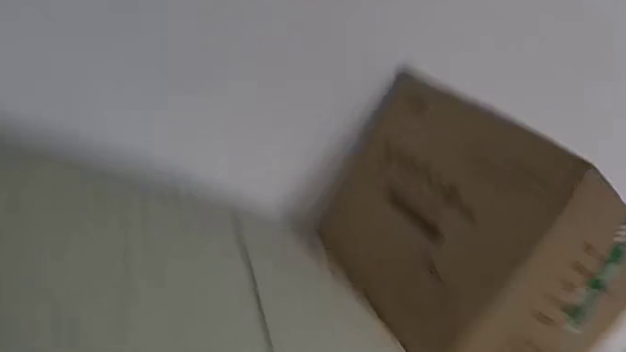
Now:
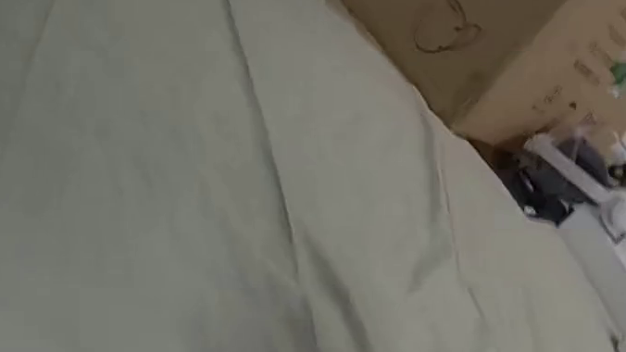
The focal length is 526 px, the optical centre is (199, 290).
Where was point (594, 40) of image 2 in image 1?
[548, 290]
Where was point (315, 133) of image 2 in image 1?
out of view
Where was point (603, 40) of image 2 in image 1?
[556, 289]
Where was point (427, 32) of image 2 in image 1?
[410, 296]
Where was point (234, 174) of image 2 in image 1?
out of view
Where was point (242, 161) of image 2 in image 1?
out of view
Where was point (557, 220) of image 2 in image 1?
out of view
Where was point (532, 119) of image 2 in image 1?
out of view
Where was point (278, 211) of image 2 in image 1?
out of view
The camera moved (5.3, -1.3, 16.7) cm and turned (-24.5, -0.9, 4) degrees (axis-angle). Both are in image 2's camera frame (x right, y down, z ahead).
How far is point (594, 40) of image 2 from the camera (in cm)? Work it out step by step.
Match in image 1: (548, 290)
Lens distortion: too large to triangulate
Estimated depth ≈ 60.7 cm
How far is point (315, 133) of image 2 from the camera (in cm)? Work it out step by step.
Match in image 1: out of view, so can't triangulate
Estimated depth ≈ 52.0 cm
